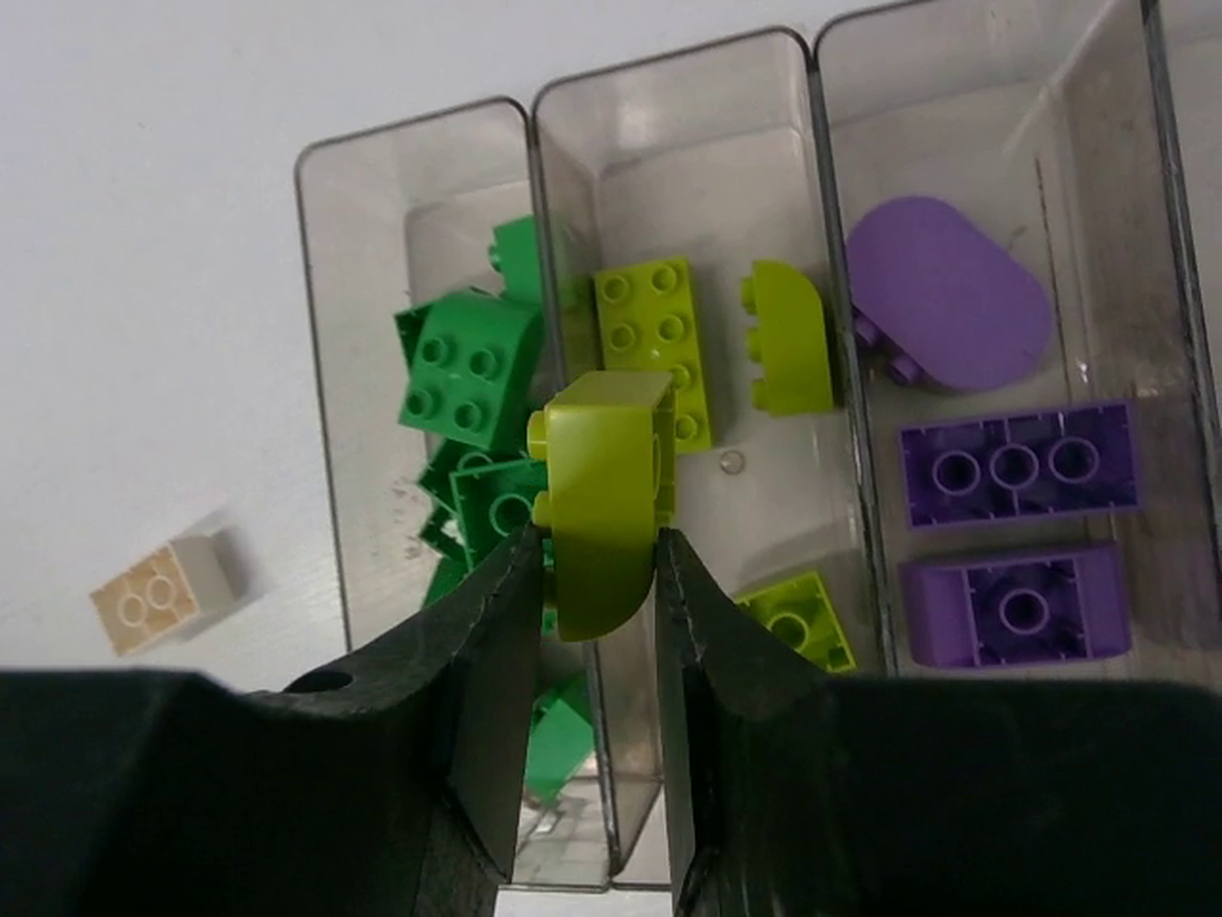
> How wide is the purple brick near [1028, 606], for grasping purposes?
around 3.3cm
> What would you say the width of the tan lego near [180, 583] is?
around 3.0cm
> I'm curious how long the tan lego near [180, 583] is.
around 5.1cm
